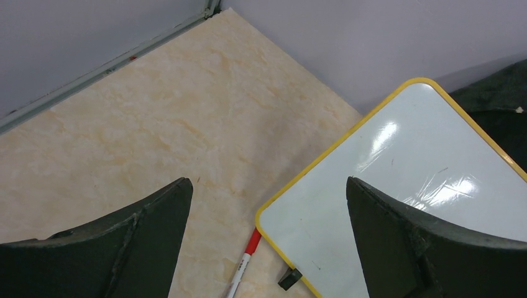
Relative to my fingertips, how far to the side is the marker? Roughly is fine. Left by 2 cm.
How far forward of the tool tip is the marker, along the tool axis? Roughly is fine. 7 cm.
